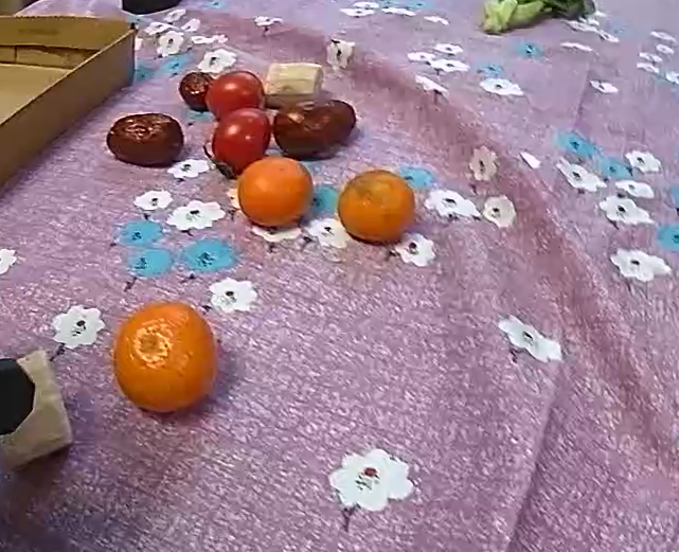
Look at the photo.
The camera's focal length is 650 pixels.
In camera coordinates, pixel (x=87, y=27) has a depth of 41.5 centimeters.
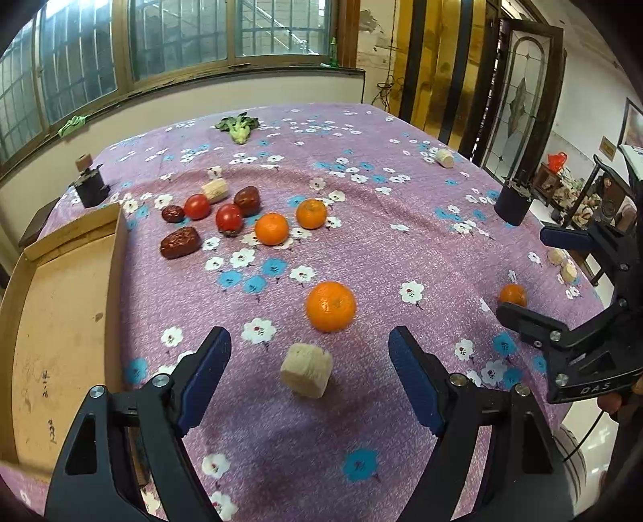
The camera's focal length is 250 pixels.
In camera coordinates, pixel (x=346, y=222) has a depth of 26.8 centimeters.
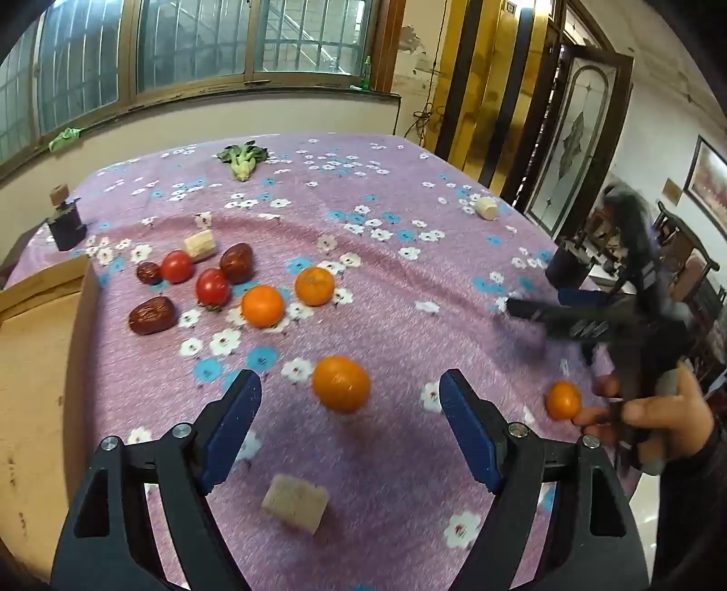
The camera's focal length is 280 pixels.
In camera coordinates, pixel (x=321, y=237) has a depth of 27.9 centimeters.
